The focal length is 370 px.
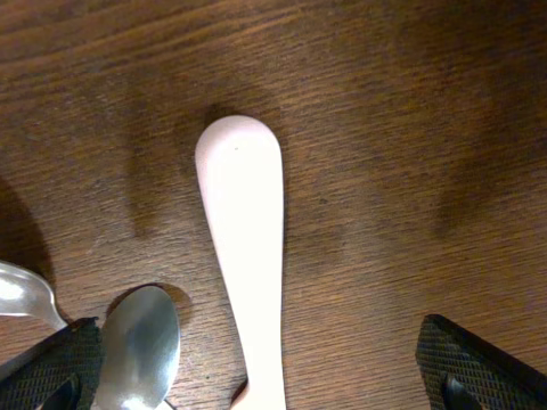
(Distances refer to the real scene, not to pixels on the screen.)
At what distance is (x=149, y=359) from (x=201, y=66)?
0.284 ft

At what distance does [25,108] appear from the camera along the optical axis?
9.4 cm

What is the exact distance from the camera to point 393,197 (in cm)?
10.6

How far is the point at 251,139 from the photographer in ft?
0.301

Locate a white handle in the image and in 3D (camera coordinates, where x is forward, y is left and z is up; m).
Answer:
(242,229), at (0.102, 0.009, -0.007)

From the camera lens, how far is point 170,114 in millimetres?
96

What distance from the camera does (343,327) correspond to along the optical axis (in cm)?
12.5

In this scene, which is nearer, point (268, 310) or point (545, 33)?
point (545, 33)

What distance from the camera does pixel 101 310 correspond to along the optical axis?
0.393 ft

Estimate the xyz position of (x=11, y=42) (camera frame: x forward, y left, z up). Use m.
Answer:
(0.088, 0.064, 0.040)

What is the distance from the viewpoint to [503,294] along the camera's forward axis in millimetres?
120

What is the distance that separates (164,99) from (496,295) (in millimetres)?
117

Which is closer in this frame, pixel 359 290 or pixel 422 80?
pixel 422 80

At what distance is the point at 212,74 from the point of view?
0.303 feet

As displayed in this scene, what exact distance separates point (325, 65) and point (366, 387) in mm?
113

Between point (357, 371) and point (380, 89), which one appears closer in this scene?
point (380, 89)

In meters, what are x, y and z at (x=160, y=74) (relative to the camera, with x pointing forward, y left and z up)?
(0.092, 0.029, 0.033)

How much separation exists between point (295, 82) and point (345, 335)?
84 millimetres
